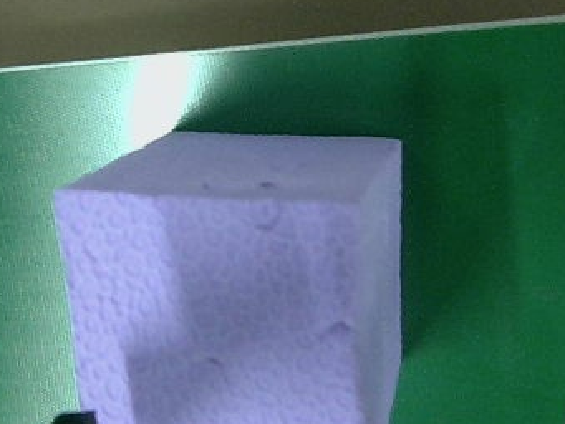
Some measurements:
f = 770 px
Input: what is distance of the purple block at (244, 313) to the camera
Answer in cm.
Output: Approx. 14.7 centimeters
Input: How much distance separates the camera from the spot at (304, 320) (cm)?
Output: Approx. 14.4 centimeters
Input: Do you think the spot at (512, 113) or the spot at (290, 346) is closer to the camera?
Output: The spot at (290, 346)
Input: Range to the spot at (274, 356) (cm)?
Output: Approx. 14.8 centimeters
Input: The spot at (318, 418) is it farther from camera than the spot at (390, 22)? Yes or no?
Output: No
